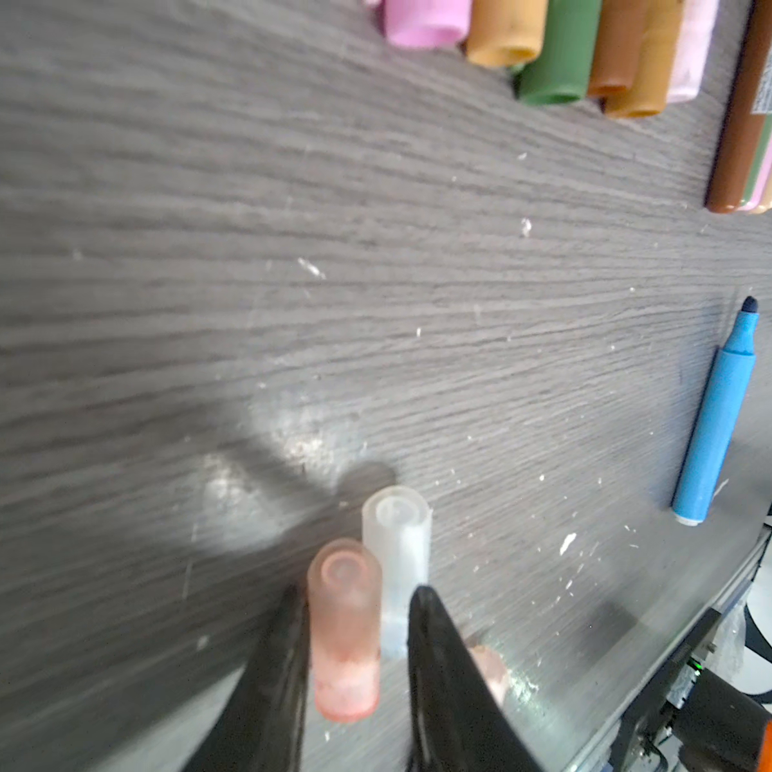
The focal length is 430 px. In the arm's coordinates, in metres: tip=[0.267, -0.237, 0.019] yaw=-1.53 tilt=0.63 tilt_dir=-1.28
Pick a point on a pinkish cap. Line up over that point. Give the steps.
Pinkish cap: pixel (343, 668)
Where the gripper would land: (352, 618)
Offset right in the picture: about -0.005 m
Offset up in the picture: about -0.007 m
Picture right, in the arm's axes = (cos(yaw), sin(yaw)) = (cos(-1.53), sin(-1.53)) = (0.041, -0.999)
Picture up, in the arm's axes = (-sin(yaw), cos(yaw)) = (0.999, 0.041)
Move = offset right * picture right + offset up * picture up = -0.005 * (0.041, -0.999) + (-0.007) * (0.999, 0.041) = (-0.007, 0.005) m
Target = tip + move = (0.267, -0.237) + (-0.007, 0.005) = (0.260, -0.232) m
Length of the move = sqrt((-0.007)^2 + 0.005^2) = 0.009 m
Lined up to begin with (within 0.02 m)? 0.009 < 0.02, so yes
